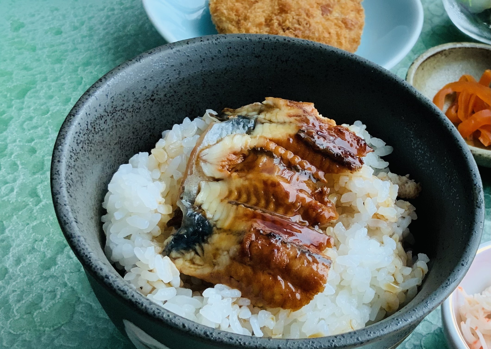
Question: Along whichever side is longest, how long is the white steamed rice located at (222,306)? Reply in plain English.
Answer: I'd guess 10.2 cm.

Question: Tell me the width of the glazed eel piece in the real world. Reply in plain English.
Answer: roughly 6.0 cm

